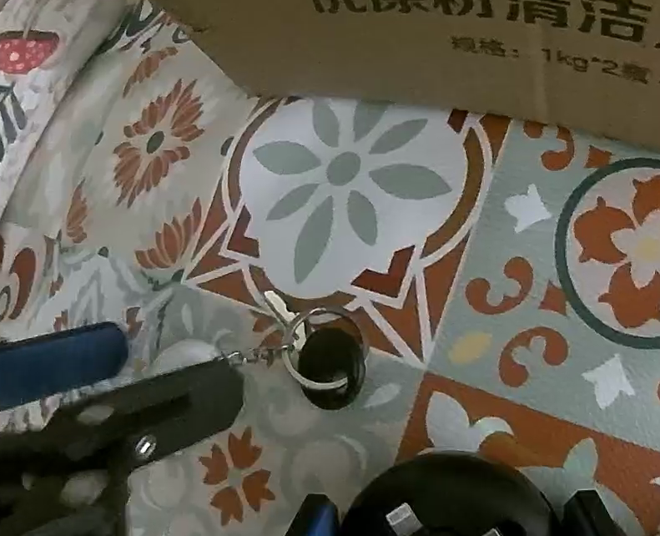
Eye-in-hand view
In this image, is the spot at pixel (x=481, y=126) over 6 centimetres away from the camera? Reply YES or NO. YES.
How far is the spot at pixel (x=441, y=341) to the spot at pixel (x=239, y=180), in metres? ~0.091 metres
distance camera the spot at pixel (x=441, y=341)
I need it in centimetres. Roughly 13.1 centimetres.
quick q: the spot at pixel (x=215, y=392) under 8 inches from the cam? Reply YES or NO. YES.
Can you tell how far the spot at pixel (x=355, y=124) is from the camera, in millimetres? That's 163 millimetres.
